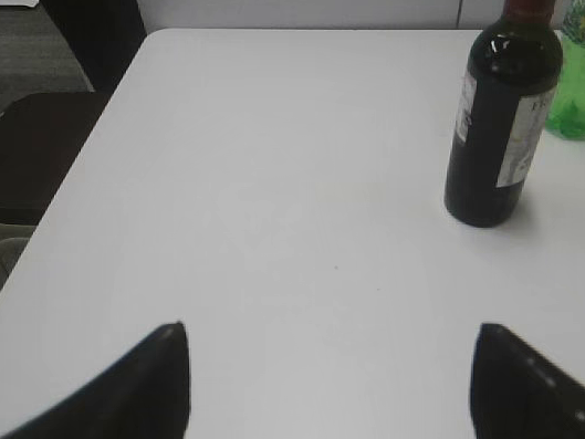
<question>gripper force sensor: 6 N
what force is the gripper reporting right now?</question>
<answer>The gripper force sensor reads 6 N.</answer>
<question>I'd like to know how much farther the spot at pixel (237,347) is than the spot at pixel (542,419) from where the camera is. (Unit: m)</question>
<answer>Roughly 0.285 m farther from the camera.</answer>
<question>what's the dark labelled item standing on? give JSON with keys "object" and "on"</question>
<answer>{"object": "dark bottle", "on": "white tabletop"}</answer>
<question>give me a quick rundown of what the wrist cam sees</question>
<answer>A mostly empty white tabletop with a dark wine bottle standing toward the right and something green and shiny partly visible behind it. Two dark, blurry gripper fingers show at the bottom edge. There are dark shapes beyond the table on the left.</answer>
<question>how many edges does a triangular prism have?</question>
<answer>Nine edges</answer>
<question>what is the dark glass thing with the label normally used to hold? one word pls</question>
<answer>Wine</answer>
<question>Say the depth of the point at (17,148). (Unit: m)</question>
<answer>About 0.789 m from the camera.</answer>
